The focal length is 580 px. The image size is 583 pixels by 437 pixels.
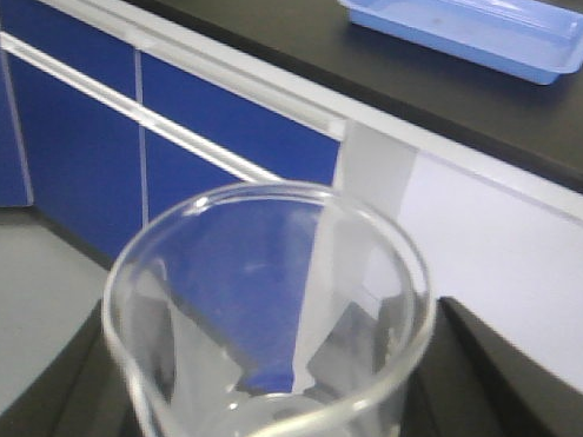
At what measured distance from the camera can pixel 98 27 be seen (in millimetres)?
954

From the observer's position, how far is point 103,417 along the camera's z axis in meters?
0.081

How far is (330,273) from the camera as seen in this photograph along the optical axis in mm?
129

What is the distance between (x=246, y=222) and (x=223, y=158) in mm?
832

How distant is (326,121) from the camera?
78.4 centimetres

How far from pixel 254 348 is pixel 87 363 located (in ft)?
0.176

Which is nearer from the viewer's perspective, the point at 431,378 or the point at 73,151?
the point at 431,378

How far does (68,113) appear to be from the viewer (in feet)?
3.726

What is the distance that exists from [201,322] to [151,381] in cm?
3.2

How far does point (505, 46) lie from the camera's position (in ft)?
2.735

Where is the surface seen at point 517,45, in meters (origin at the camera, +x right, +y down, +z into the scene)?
(0.323, -0.249, 0.841)

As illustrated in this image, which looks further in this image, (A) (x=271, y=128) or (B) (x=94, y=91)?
(B) (x=94, y=91)

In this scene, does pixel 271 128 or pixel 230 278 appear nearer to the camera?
pixel 230 278

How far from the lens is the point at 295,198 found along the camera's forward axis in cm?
12.4

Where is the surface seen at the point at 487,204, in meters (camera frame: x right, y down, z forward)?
(0.374, -0.028, 1.135)

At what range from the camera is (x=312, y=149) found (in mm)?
822

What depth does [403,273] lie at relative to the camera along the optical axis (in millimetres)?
110

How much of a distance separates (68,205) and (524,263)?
3.218 ft

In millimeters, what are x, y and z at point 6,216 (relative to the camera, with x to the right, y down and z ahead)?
(-744, -7, 1522)

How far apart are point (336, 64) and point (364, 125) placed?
111 mm

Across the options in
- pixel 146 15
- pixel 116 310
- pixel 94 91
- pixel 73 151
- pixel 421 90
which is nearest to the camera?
pixel 116 310

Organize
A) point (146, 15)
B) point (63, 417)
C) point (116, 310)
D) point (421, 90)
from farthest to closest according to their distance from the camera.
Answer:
point (146, 15) → point (421, 90) → point (116, 310) → point (63, 417)

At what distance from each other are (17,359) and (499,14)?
111.9 cm
